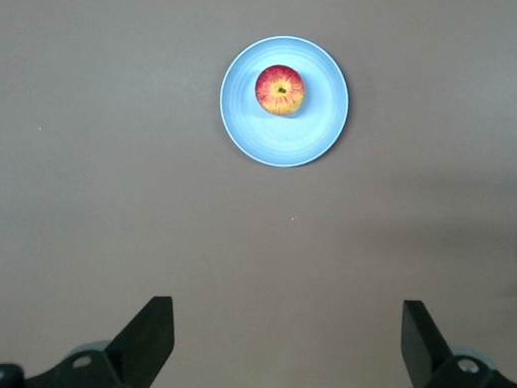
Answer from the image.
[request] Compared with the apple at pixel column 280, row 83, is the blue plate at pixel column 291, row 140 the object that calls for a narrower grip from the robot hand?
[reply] No.
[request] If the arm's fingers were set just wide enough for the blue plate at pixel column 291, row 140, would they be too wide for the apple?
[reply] Yes.
